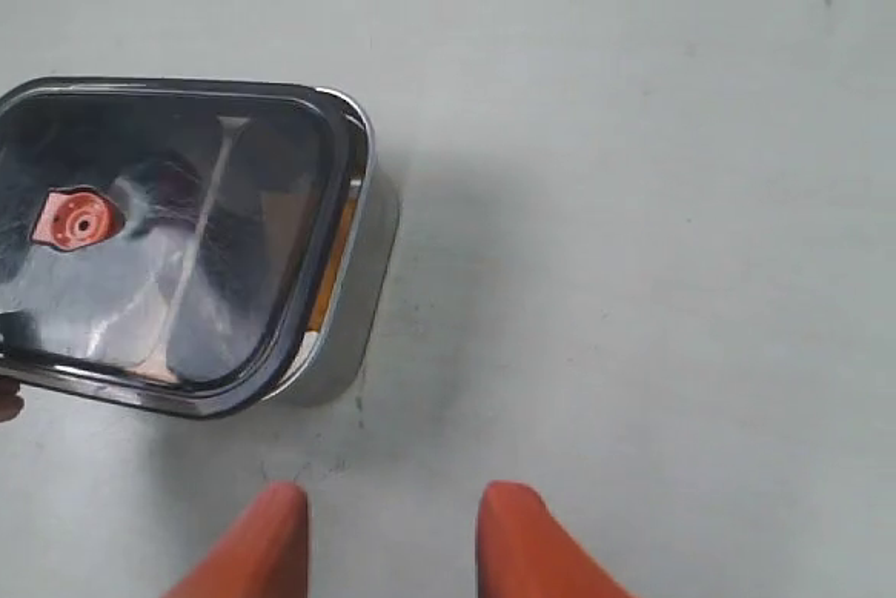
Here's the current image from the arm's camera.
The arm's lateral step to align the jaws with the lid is 11.1 centimeters to the left.
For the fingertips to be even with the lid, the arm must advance 21.4 centimeters.
